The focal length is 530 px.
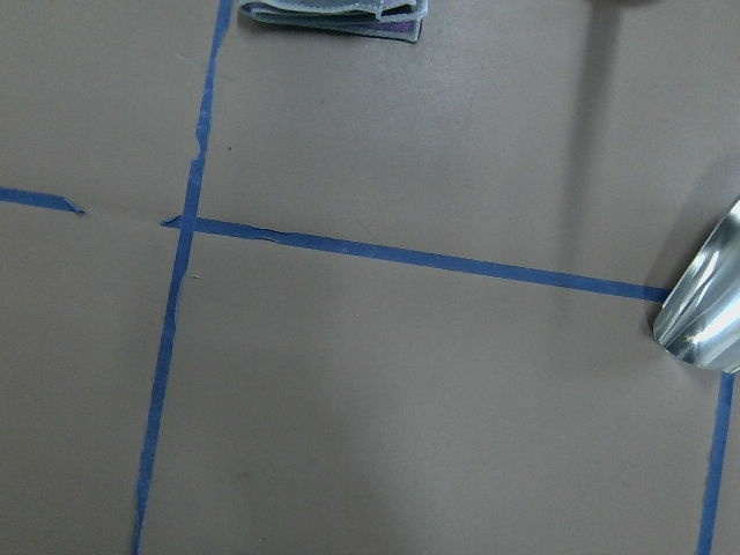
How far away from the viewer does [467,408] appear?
38.3 centimetres

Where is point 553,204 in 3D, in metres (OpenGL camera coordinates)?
(0.131, 0.052, -0.386)

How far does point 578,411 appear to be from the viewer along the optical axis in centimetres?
38.4

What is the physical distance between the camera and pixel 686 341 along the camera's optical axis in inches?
14.81

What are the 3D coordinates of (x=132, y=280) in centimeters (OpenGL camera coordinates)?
(-17.1, -0.3, -38.2)

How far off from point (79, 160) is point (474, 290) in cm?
29.9

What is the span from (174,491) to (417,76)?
345mm

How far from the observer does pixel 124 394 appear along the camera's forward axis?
14.96 inches

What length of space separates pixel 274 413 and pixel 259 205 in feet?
0.490

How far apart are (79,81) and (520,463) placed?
0.419m

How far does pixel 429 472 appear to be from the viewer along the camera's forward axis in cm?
38.2

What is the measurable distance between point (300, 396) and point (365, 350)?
57 millimetres

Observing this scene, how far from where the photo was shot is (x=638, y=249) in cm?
38.6

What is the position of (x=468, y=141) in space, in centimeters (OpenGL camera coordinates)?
(7.0, 9.7, -38.7)

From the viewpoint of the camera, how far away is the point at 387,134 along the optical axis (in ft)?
1.266

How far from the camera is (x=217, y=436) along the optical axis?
38.0cm

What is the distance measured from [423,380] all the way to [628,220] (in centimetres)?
18.8

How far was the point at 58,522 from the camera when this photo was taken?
1.238 feet
